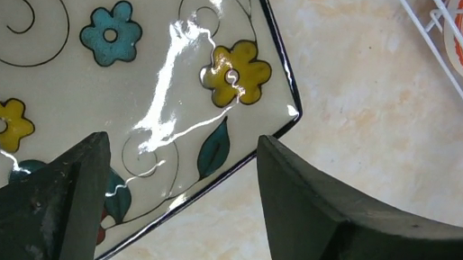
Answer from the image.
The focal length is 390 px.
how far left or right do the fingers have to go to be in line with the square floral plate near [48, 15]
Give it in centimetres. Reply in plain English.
The lateral shift required before the jaws line up with the square floral plate is 7.1cm to the left.
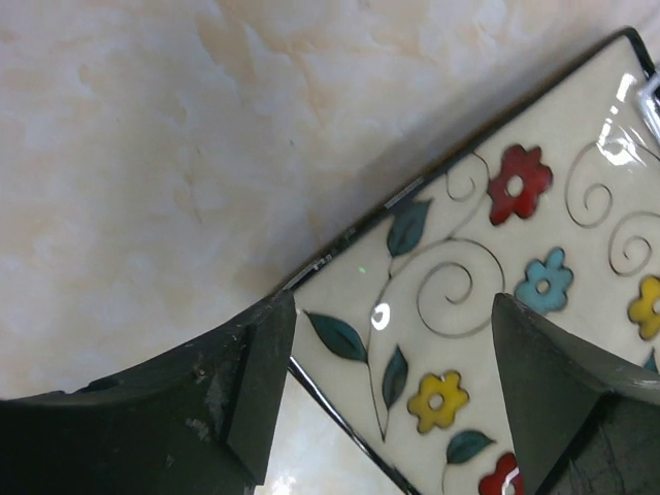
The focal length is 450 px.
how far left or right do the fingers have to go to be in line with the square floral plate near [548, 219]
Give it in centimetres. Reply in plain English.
The lateral shift required before the jaws line up with the square floral plate is 7.5cm to the right.
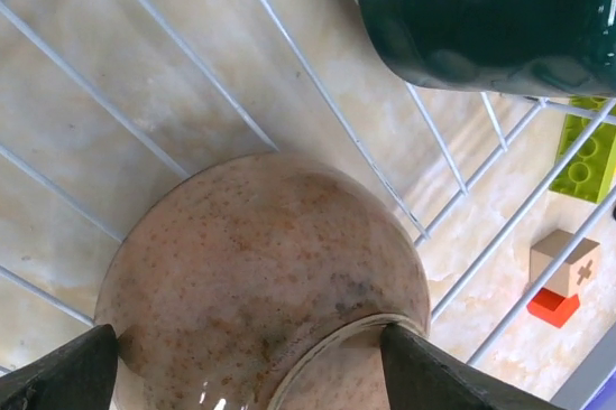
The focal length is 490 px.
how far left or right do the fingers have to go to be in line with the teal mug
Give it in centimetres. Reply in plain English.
The lateral shift required before the jaws line up with the teal mug is 7.6cm to the right.
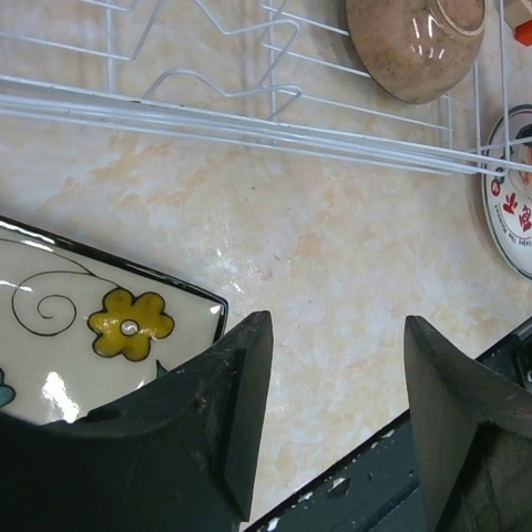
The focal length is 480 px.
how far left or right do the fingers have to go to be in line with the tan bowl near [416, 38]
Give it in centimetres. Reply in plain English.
The lateral shift required before the jaws line up with the tan bowl near [416, 38] is 6.1cm to the right.
